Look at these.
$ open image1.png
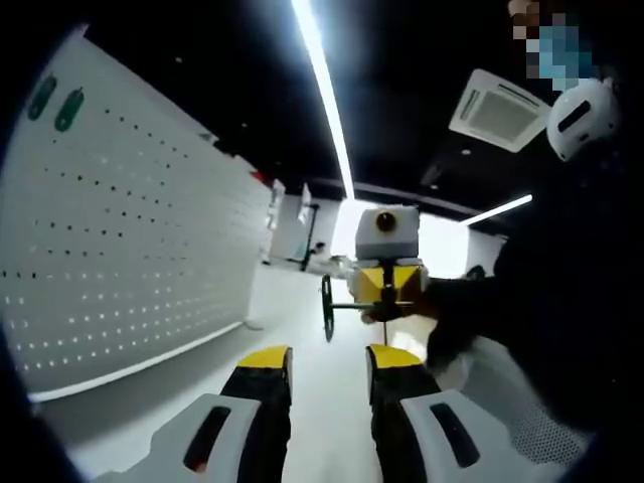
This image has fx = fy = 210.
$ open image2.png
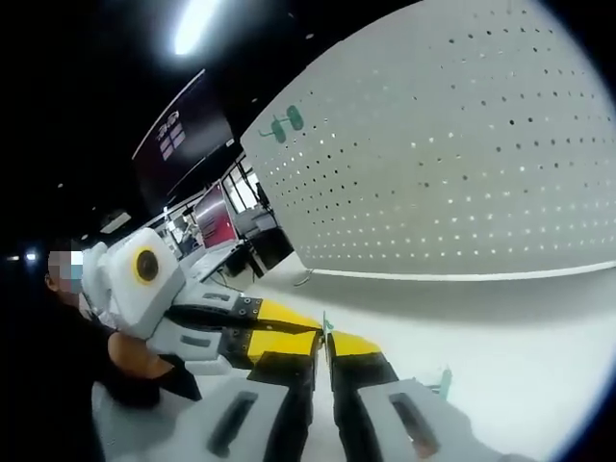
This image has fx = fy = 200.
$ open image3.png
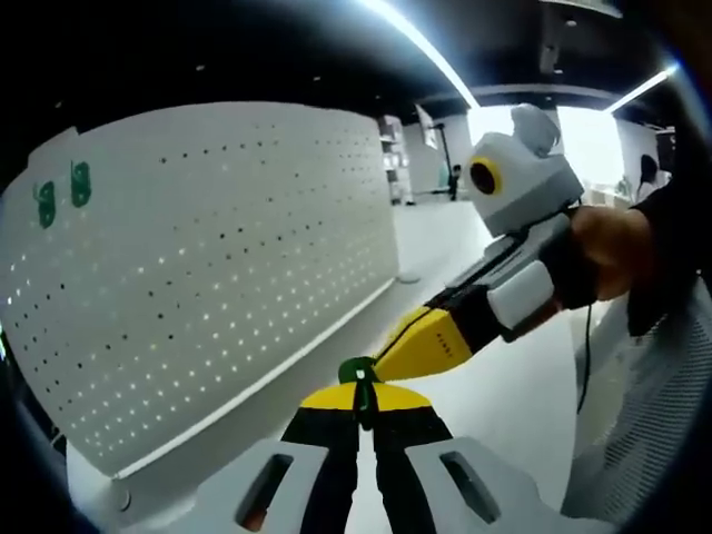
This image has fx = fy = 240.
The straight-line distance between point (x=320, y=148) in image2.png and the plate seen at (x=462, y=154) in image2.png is 0.20 m.
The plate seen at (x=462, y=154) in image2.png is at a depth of 0.17 m.
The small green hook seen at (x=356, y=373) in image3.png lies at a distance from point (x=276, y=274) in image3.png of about 0.22 m.
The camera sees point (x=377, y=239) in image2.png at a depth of 0.32 m.
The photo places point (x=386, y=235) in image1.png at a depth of 0.24 m.
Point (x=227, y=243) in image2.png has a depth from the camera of 0.73 m.
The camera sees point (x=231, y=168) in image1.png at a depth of 0.37 m.
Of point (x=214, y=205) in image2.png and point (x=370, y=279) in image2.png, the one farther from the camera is point (x=214, y=205) in image2.png.
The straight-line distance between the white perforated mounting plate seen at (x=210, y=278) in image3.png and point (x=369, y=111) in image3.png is 4.77 m.
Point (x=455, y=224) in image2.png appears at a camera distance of 0.22 m.
